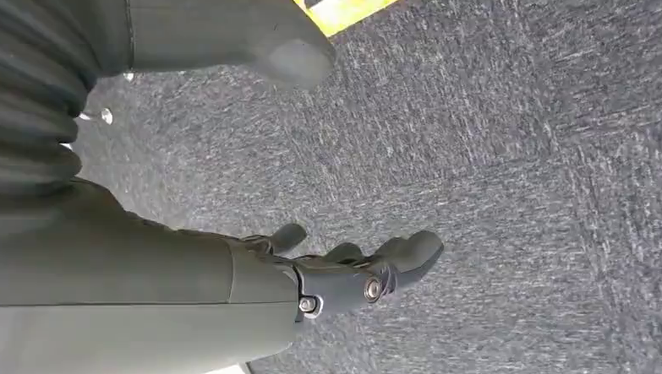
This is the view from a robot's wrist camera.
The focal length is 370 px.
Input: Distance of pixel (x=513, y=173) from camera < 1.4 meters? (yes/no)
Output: yes
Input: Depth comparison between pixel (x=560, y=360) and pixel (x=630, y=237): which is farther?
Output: pixel (x=560, y=360)
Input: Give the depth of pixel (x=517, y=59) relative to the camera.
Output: 0.513 meters
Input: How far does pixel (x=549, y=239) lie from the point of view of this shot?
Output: 0.570 meters
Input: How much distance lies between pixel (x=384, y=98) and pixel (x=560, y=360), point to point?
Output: 0.559 meters
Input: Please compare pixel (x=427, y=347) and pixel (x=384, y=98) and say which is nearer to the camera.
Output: pixel (x=384, y=98)
